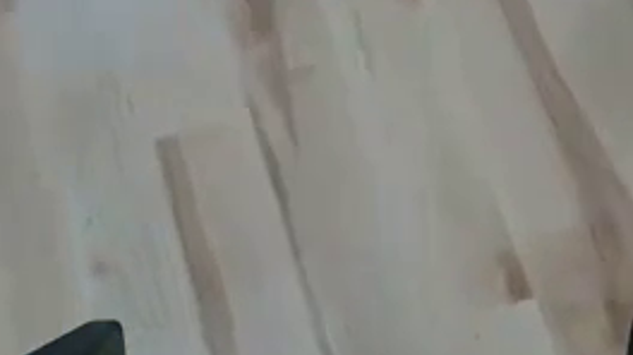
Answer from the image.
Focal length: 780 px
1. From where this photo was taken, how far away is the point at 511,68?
0.343 meters.
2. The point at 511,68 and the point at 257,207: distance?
0.126 meters.
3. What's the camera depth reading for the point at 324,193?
0.329 meters.
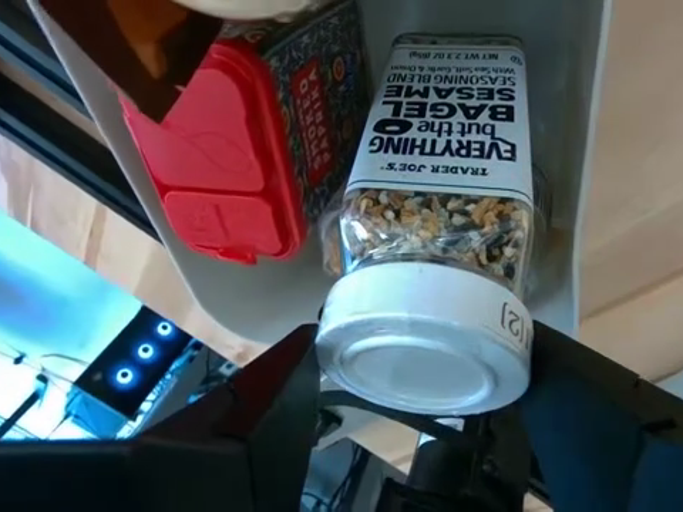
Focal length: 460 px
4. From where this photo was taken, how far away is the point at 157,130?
0.129 meters.
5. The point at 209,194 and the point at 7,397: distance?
4.010 meters.
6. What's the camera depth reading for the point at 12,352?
3.134 meters.
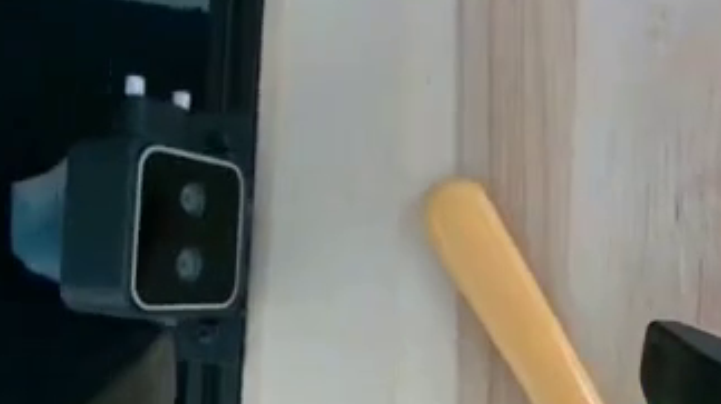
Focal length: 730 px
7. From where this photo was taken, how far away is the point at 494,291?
0.189 meters.
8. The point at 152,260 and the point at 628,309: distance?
0.120 meters.
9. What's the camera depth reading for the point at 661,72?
0.184 meters.
